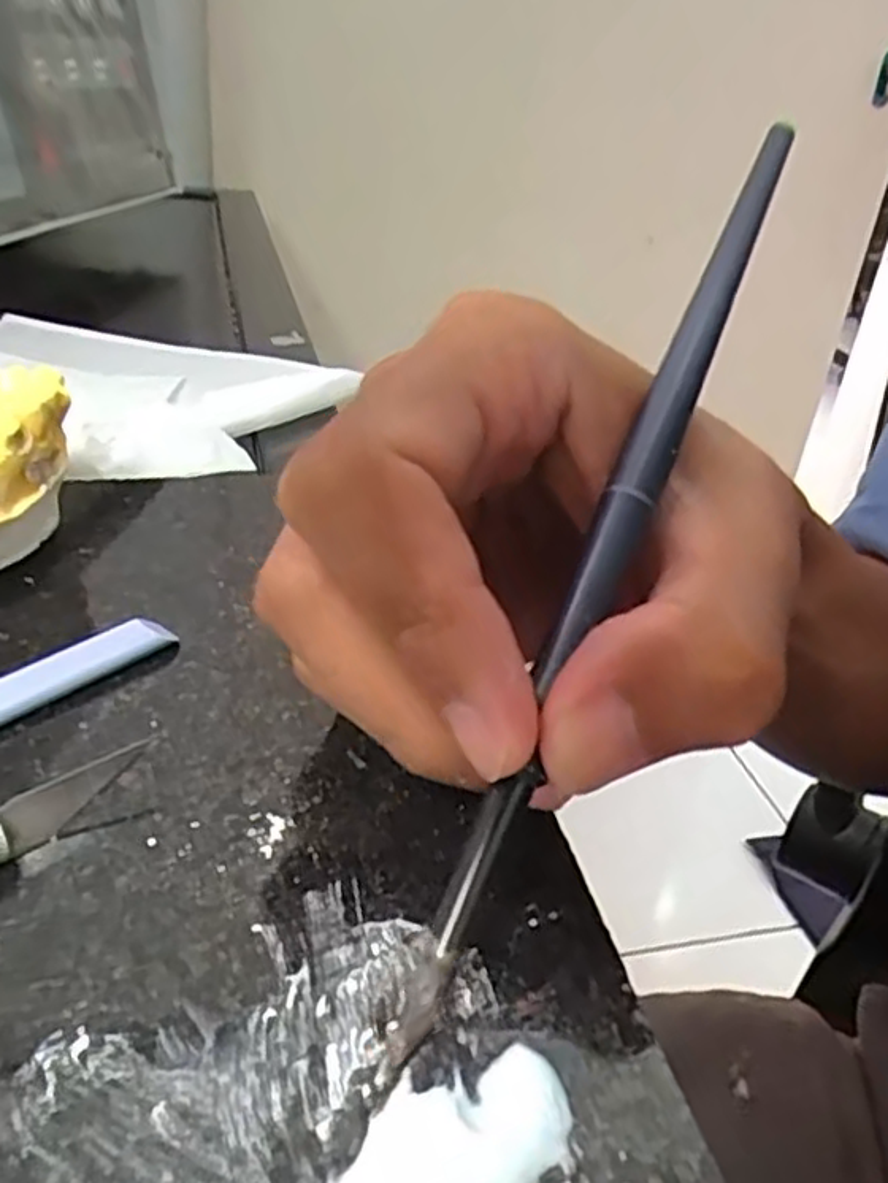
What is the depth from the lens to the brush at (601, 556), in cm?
13.9
